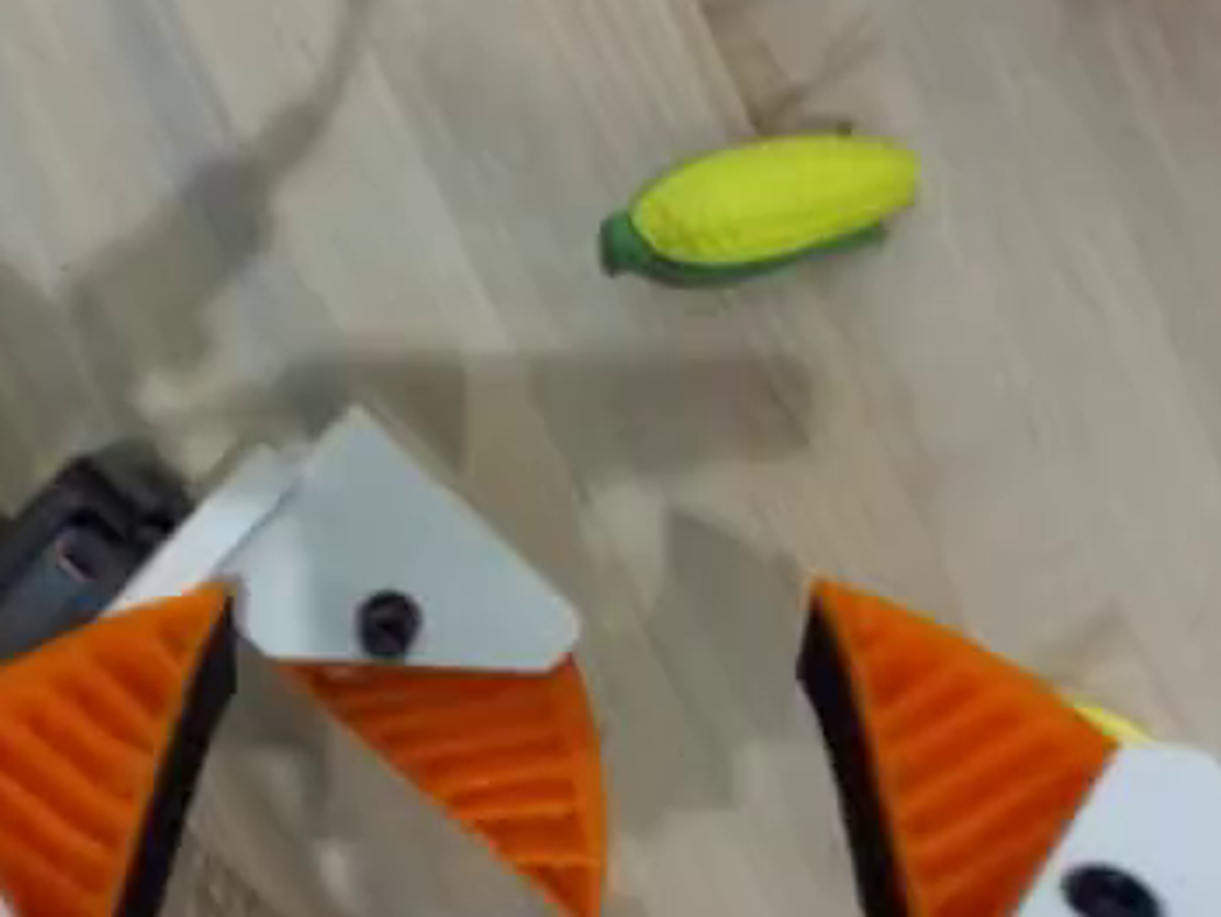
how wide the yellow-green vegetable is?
Roughly 3.5cm.

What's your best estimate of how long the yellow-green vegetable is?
Roughly 9.1cm.

